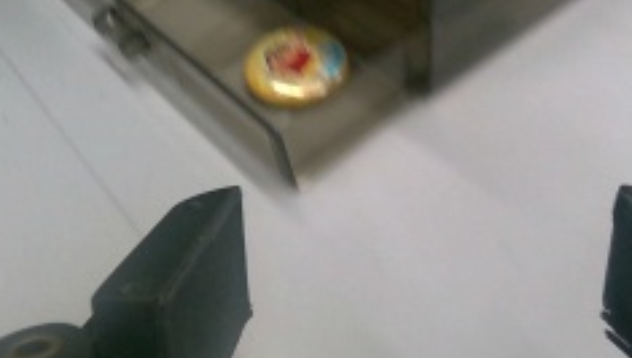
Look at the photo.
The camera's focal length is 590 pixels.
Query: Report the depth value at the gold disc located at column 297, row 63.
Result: 25.2 cm
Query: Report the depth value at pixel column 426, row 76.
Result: 22.8 cm
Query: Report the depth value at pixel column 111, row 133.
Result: 24.8 cm
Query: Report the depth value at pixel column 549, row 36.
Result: 25.3 cm
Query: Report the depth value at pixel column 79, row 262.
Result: 20.9 cm
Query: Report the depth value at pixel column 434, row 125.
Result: 22.8 cm
